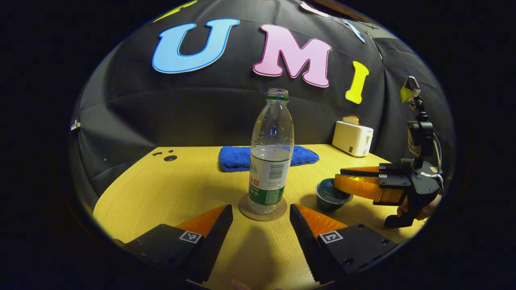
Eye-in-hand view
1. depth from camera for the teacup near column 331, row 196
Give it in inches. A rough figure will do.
Approximately 7 inches
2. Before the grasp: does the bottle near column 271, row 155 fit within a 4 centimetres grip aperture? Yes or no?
No
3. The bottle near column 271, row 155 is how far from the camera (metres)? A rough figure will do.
Approximately 0.16 metres
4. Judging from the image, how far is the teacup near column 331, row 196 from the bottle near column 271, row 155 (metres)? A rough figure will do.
Approximately 0.14 metres
